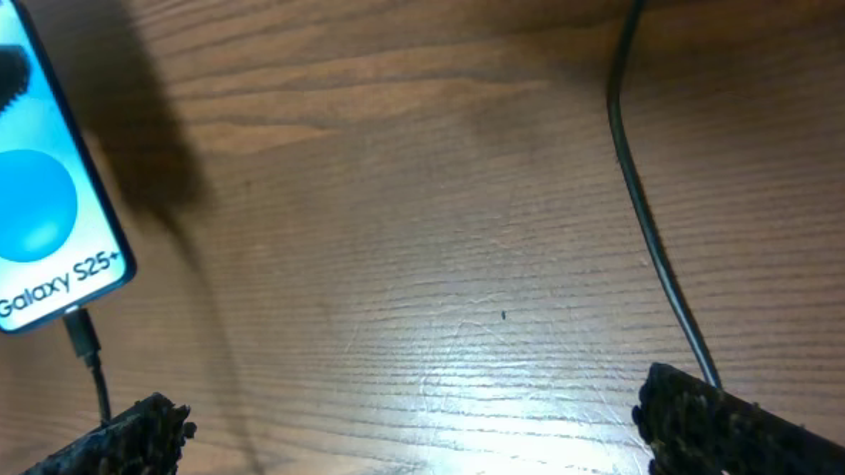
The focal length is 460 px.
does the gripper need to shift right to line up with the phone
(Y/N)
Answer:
N
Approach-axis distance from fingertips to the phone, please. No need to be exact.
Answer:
5 inches
